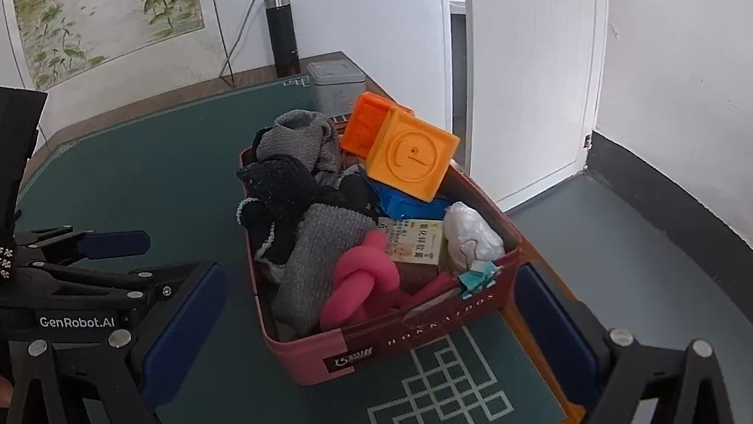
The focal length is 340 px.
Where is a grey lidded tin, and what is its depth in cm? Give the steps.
Position in the image: (336, 87)
Endpoints: (313, 92), (366, 79)
Span in pixels = √((366 − 313)² + (92 − 79)²) = 55 px
Actual span ≈ 8.7 cm
Depth = focal length × actual span ÷ span in pixels = 340 × 8.7 ÷ 55 = 53.8 cm
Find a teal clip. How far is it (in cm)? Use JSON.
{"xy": [478, 278], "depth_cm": 19.0}
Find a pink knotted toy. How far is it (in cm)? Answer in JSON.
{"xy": [360, 286], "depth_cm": 18.5}
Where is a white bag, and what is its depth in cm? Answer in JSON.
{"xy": [472, 230], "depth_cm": 19.9}
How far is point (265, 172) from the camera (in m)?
0.23
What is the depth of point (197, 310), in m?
0.09
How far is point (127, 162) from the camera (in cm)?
50.0
